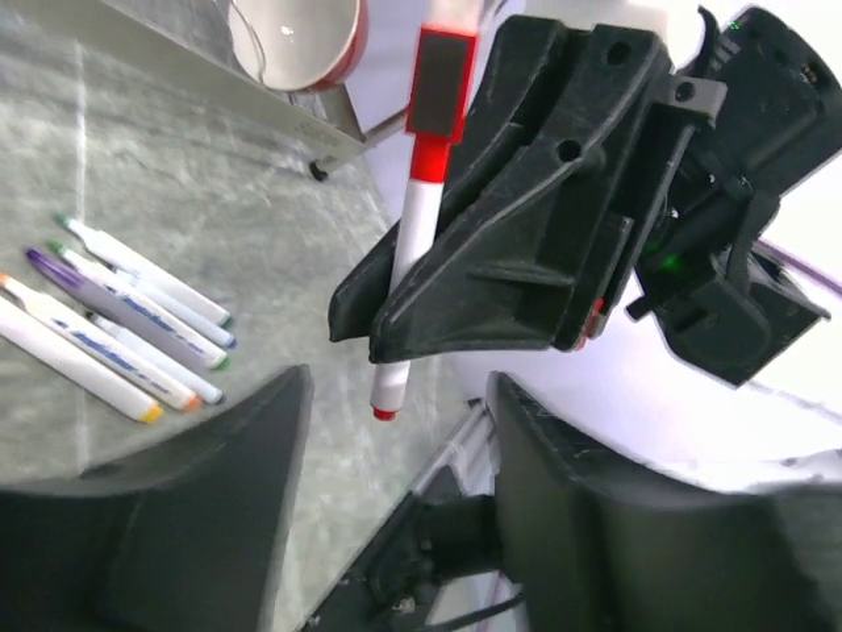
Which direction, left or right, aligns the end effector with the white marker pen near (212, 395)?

left

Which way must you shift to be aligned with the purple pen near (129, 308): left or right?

left

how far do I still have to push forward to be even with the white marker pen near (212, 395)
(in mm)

72mm

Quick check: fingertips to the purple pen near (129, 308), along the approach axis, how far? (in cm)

8.9cm

